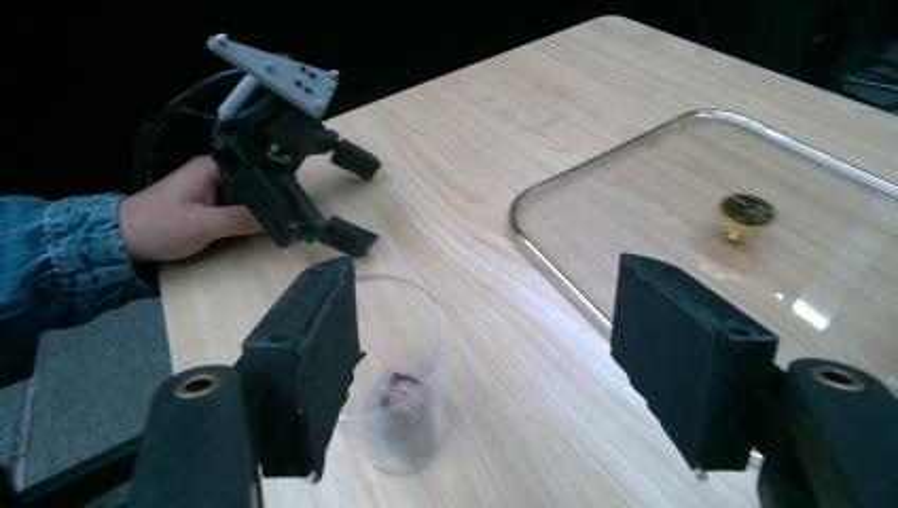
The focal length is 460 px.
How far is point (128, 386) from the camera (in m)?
1.01
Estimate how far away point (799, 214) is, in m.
0.33
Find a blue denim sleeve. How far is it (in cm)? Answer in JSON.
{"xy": [70, 280], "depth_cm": 31.0}
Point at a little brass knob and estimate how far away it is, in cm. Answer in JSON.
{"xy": [746, 212], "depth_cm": 30.0}
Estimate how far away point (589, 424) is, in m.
0.24
